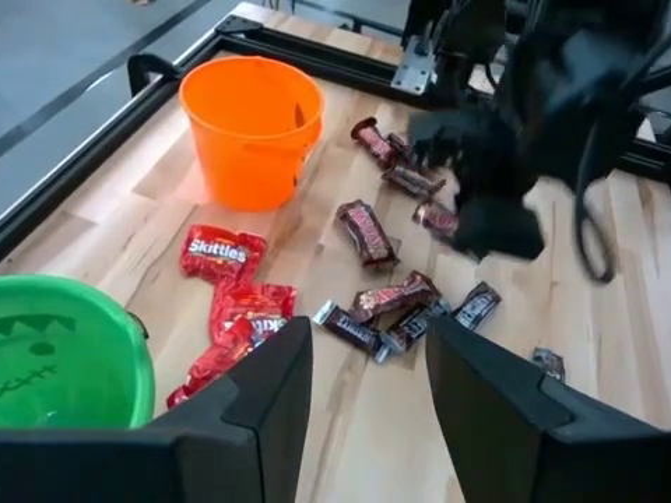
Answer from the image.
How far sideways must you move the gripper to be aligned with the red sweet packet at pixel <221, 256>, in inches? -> Left: 4.7 inches.
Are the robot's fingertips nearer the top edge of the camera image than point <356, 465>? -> Yes.
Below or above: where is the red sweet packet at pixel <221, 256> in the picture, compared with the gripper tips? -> Above.
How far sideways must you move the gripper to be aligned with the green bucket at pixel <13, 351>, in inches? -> Left: 8.8 inches.
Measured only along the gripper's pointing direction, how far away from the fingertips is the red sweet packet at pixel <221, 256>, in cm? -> ~33.2 centimeters.
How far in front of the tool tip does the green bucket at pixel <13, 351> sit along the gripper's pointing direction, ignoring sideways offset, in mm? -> ~165 millimeters.
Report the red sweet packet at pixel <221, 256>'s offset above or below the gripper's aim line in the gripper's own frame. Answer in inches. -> Down: 4.0 inches.
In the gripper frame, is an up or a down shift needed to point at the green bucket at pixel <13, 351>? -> Down.
